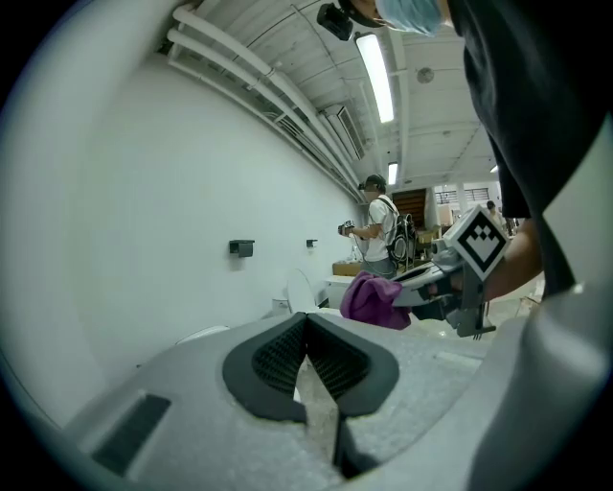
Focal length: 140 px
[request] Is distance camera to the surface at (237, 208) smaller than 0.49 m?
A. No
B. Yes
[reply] A
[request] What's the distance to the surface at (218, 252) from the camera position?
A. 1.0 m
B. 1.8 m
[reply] A
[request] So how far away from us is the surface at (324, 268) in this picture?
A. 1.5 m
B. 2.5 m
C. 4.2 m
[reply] B
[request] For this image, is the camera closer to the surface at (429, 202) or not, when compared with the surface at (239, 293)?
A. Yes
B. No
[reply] B
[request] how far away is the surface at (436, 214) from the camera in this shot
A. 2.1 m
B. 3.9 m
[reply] B
